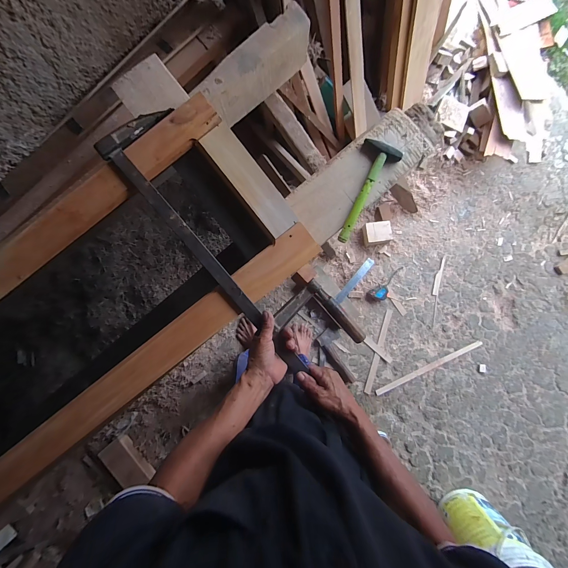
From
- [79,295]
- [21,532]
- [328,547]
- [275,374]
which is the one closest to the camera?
[328,547]

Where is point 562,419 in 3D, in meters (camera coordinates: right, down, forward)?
(1.325, 0.645, 1.303)

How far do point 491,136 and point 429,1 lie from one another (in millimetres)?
592

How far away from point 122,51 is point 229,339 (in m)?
1.07

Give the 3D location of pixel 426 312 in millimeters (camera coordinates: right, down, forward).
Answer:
(685, 137, 1314)

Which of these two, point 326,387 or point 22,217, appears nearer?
point 326,387

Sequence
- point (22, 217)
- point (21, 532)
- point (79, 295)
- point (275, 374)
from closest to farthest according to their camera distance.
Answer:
point (275, 374) < point (22, 217) < point (79, 295) < point (21, 532)

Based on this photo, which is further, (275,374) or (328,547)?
(275,374)

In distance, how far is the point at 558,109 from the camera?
130.9 centimetres

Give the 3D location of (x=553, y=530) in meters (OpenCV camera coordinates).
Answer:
(1.276, 1.169, 1.298)

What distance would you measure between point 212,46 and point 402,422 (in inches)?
63.05

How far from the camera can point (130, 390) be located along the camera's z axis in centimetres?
56.0

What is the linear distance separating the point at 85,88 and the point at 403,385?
5.253 ft

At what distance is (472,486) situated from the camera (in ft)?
4.26

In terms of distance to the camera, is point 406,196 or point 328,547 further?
point 406,196

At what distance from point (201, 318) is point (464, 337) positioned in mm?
1290

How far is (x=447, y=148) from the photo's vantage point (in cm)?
126.1

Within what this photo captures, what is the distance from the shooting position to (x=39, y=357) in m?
1.10

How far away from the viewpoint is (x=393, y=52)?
0.95 metres

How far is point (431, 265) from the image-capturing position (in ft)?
4.32

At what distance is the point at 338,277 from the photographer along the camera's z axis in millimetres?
1321

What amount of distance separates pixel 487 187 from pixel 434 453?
1.29 metres

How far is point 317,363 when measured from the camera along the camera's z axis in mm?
1306
